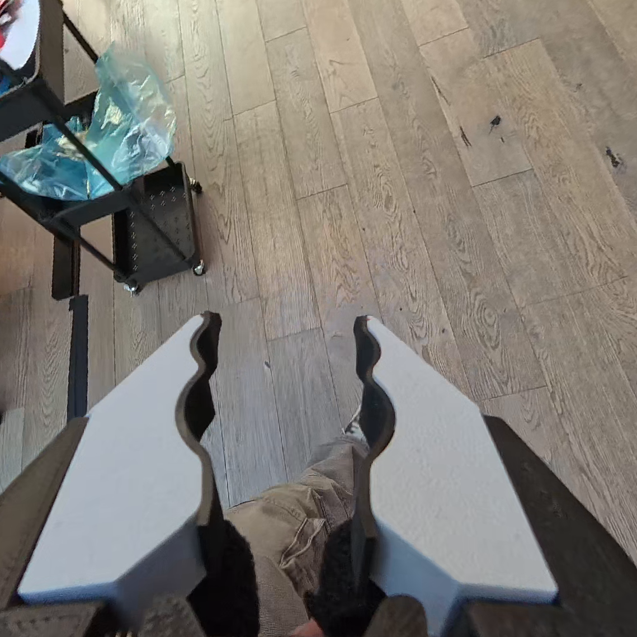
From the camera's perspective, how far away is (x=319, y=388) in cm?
120.1

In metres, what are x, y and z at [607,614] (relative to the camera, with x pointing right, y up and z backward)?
(0.038, -0.039, -0.057)

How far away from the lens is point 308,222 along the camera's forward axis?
1.44 metres

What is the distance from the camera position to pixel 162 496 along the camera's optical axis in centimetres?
7.1

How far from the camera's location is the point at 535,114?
1423mm

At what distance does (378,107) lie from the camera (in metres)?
1.57

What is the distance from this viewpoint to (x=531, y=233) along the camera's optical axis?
1269mm

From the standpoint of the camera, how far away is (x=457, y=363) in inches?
45.55

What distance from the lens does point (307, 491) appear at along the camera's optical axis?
341 millimetres

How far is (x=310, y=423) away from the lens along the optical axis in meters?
1.17
